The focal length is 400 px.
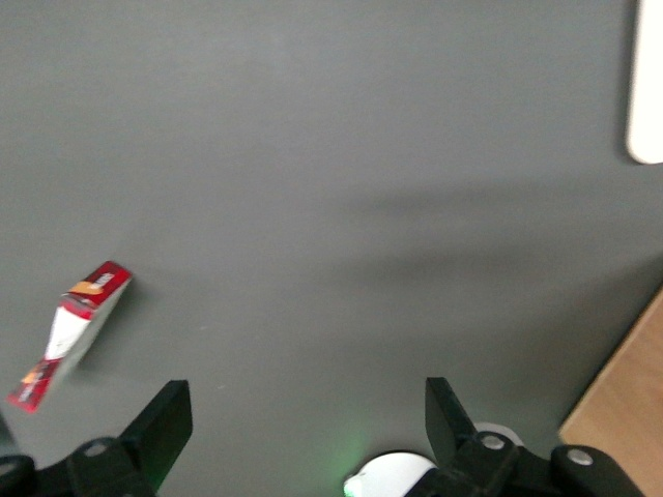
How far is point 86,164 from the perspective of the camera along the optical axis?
0.521 meters

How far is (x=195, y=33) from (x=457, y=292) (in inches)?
18.51

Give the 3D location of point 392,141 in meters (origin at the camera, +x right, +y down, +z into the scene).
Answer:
(0.072, -0.140, 0.499)

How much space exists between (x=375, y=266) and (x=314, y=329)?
136 millimetres

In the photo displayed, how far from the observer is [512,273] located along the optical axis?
1.832ft

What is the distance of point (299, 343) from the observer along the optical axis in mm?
611

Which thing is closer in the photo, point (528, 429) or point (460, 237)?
point (460, 237)

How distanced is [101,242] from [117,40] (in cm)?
26.3

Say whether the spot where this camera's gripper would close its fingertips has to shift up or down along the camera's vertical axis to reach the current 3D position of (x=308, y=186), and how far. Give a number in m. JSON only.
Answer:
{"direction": "up", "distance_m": 0.140}

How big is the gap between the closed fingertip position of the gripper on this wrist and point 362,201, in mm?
388

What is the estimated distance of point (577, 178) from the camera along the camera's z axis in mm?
509

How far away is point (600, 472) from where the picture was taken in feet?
0.294

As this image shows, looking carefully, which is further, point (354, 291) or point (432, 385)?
point (354, 291)

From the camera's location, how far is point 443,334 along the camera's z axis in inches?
23.51

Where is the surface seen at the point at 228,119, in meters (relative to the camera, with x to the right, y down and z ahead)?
(-0.131, -0.166, 0.496)

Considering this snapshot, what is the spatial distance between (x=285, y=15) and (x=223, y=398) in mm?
561

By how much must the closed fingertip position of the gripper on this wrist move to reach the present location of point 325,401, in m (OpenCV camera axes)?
(-0.002, 0.187, 0.487)

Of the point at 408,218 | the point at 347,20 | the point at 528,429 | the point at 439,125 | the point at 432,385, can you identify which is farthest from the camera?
the point at 528,429

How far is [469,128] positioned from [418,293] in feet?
0.757

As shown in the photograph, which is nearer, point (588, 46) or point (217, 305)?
point (588, 46)

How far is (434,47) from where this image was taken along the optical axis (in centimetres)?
46.0

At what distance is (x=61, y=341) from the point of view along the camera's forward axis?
496mm

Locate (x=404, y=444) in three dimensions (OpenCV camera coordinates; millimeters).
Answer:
(119, 323, 678)

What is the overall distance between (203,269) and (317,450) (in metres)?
0.374

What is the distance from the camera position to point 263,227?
0.545 meters

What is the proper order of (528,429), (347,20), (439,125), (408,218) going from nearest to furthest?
1. (347,20)
2. (439,125)
3. (408,218)
4. (528,429)

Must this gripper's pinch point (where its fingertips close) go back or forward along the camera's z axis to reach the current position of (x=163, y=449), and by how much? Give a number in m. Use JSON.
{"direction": "back", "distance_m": 0.038}
